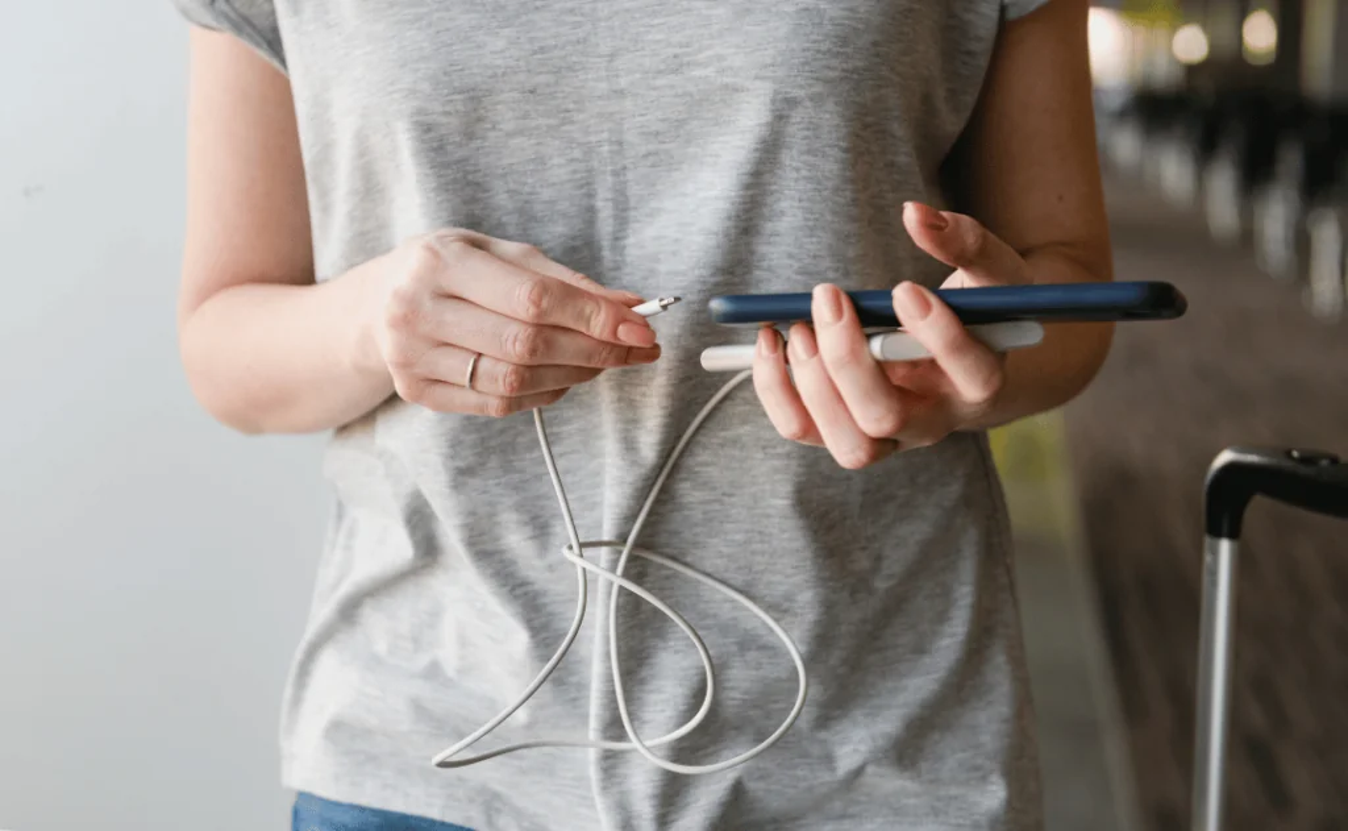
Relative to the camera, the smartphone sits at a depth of 63.9 centimeters.
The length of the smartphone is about 14.9 centimeters.
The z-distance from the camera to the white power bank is 65.4 centimeters.
